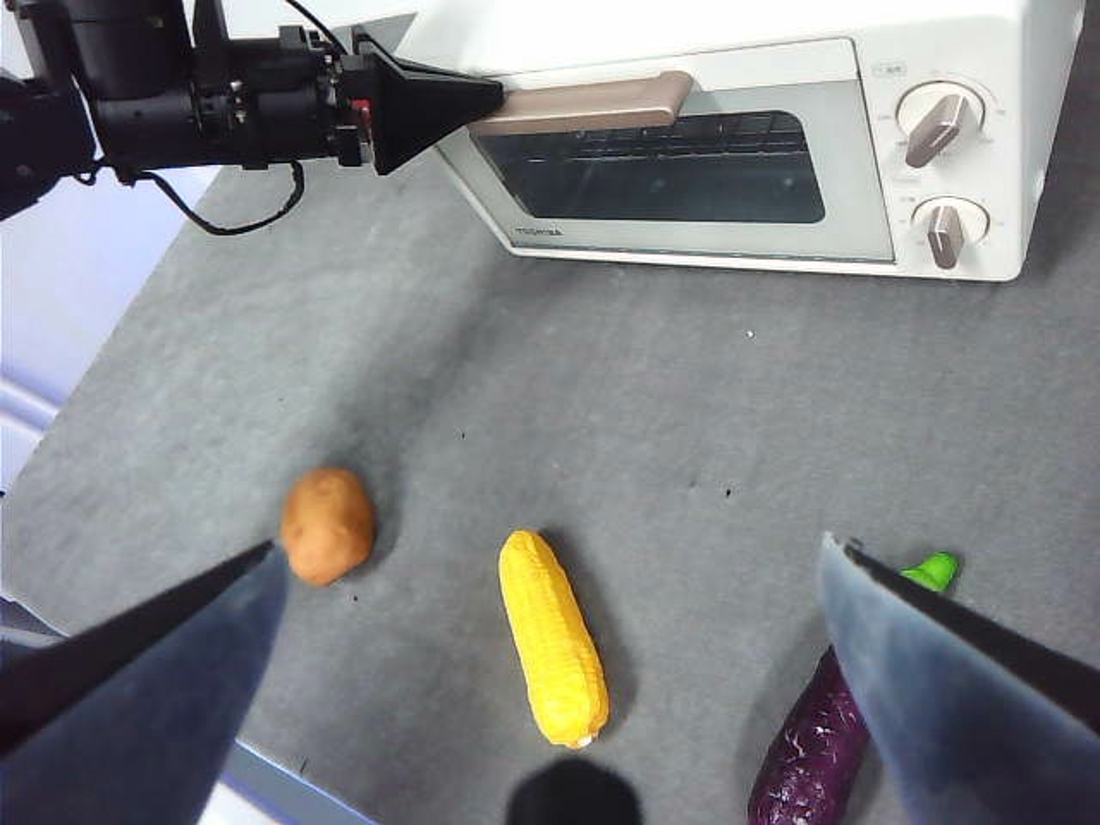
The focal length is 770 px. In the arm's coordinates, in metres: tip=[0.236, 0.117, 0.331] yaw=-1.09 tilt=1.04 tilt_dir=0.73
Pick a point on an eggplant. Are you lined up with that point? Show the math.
Eggplant: at (824, 755)
Going straight down, the gripper lands at: (805, 810)
Error right in the picture ≈ 0.012 m
Error up in the picture ≈ 0.021 m
Picture right, in the arm's axes = (cos(yaw), sin(yaw)) = (cos(-1.09), sin(-1.09)) = (0.462, -0.887)
Picture up, in the arm's axes = (-sin(yaw), cos(yaw)) = (0.887, 0.462)
Move = error right × picture right + error up × picture up = 0.012 × (0.462, -0.887) + 0.021 × (0.887, 0.462) = (0.024, -0.001) m
Target = tip + move = (0.236, 0.117) + (0.024, -0.001) = (0.260, 0.116) m
Distance to move = √(0.024² + (-0.001)²) = 0.024 m
Lined up (within 0.02 m)? 0.024 ≥ 0.02, so no
